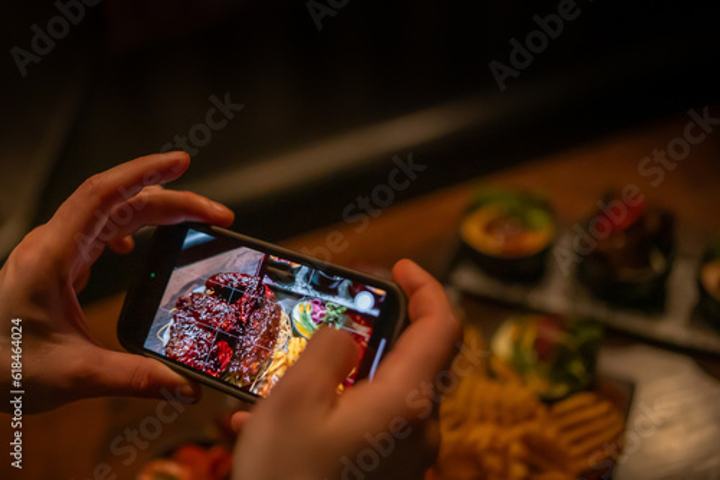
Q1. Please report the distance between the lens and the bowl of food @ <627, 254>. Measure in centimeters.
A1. 55.8 centimeters.

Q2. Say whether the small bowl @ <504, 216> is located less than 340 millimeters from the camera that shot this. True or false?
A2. False.

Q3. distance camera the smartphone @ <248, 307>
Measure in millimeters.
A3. 463 millimeters.

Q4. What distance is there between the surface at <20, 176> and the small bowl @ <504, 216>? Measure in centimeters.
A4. 44.1 centimeters.

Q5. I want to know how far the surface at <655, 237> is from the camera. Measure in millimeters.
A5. 557 millimeters.

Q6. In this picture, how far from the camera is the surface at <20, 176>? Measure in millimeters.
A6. 700 millimeters.

